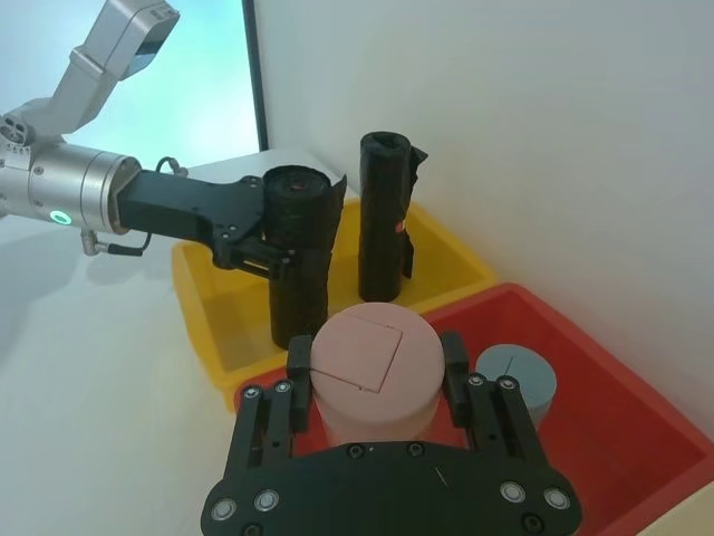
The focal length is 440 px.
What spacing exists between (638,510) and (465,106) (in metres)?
0.327

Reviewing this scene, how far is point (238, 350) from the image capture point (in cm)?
39.0

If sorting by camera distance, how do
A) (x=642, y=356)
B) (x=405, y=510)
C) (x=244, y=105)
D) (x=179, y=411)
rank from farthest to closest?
(x=244, y=105) > (x=179, y=411) > (x=642, y=356) > (x=405, y=510)

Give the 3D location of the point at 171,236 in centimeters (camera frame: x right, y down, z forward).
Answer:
(-13.0, -2.2, 30.3)

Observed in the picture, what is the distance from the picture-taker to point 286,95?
2.561 feet

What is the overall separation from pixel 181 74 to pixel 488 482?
2.934 ft

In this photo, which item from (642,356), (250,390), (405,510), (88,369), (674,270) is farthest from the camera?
(88,369)

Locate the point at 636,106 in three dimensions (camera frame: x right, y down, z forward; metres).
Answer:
(0.172, -0.099, 0.269)

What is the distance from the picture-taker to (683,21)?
0.235m

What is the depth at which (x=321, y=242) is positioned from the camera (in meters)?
0.304

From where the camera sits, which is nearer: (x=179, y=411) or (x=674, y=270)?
(x=674, y=270)

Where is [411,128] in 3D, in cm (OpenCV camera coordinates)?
(5.7, -15.2, 48.1)

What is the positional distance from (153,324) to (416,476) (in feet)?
1.234

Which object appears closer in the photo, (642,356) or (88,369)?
(642,356)

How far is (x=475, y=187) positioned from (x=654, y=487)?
0.885 ft

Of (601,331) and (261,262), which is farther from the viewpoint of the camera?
(601,331)

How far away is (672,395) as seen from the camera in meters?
0.302

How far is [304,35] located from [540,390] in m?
0.597

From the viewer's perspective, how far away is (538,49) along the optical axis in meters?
0.316

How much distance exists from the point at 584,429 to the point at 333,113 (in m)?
0.507

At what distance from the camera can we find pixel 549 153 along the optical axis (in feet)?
1.095

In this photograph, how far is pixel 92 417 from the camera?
346 millimetres

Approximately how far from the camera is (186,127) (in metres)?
0.871
